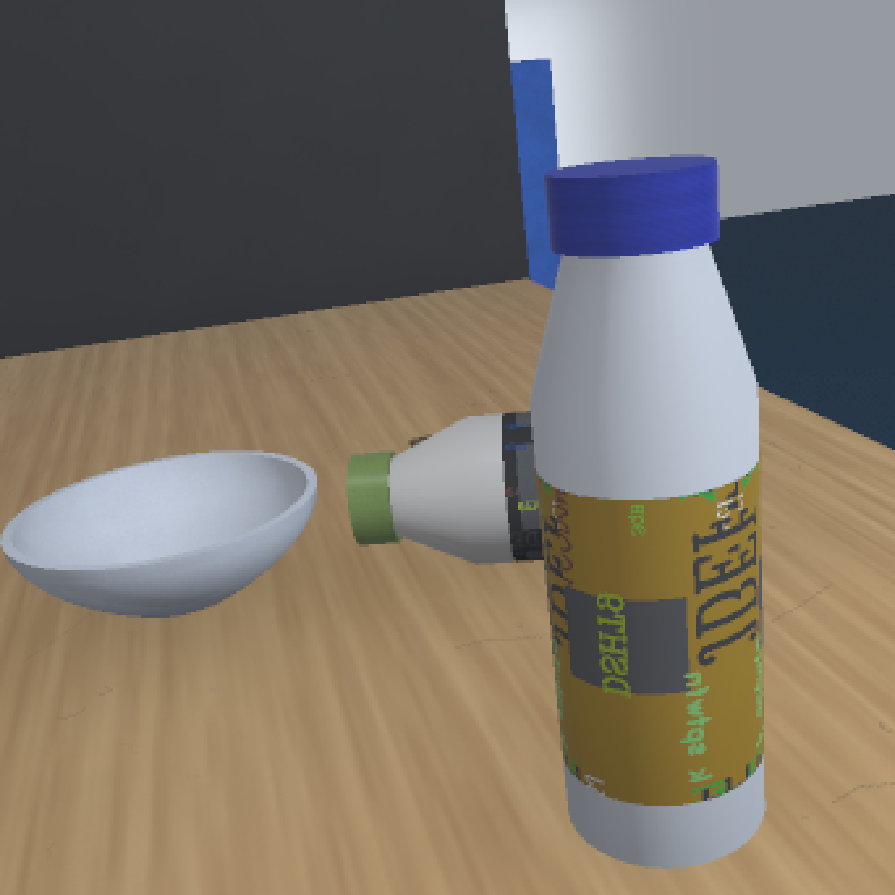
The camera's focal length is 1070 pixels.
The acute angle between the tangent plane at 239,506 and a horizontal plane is 44°.
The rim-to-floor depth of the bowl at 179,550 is 3cm.
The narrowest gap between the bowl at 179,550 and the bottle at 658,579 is 12cm.
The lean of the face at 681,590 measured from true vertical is 0°.
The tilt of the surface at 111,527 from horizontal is 46°.
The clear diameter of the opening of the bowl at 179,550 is 9cm.
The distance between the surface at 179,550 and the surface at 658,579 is 23cm.
